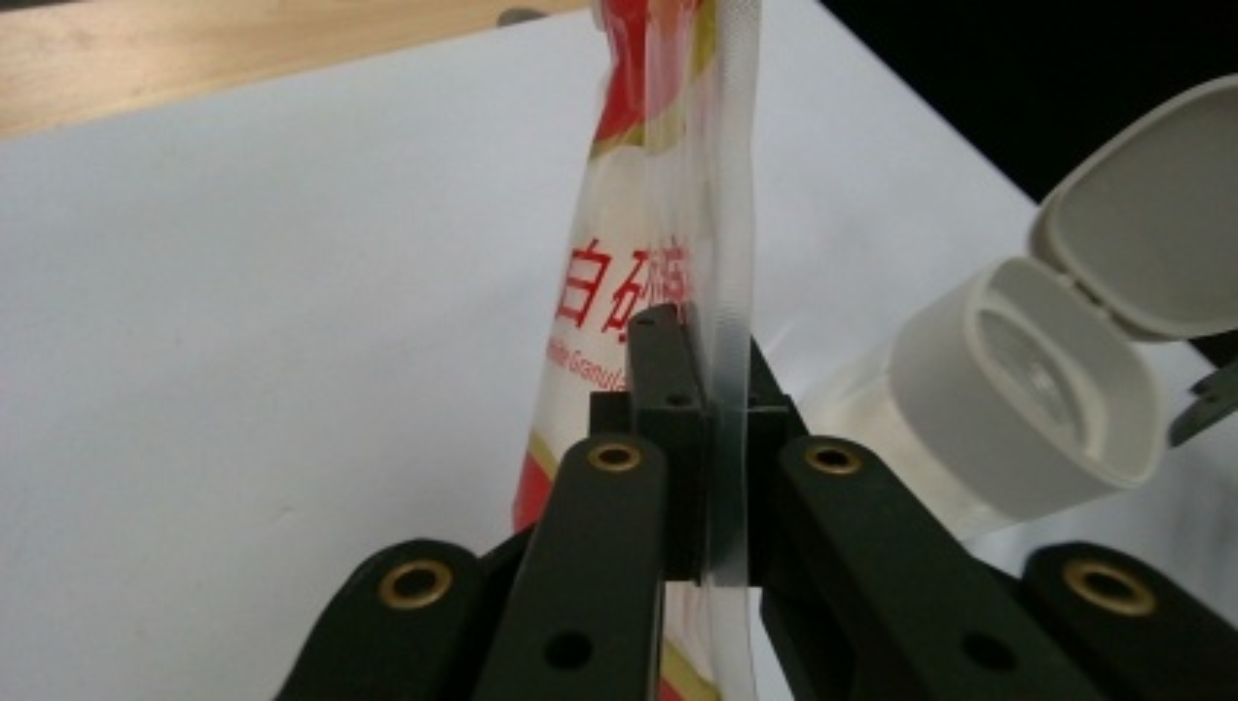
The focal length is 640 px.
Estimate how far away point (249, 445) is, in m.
0.19
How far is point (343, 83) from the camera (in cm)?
27.9
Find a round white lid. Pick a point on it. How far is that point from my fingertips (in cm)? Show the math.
Where the fingertips would meet: pixel (675, 361), depth ≈ 11.2 cm
Round white lid: pixel (1137, 223), depth ≈ 21.4 cm
Ahead = object depth − fingertip depth = 21.4 − 11.2 = 10.2 cm
Right of the fingertips ≈ 16.6 cm
Down from the fingertips ≈ -4.5 cm
Distance = √(ahead² + right² + down²) = √(10.2² + 16.6² + (-4.5)²) = 20.0 cm
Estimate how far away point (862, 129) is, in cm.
42.8
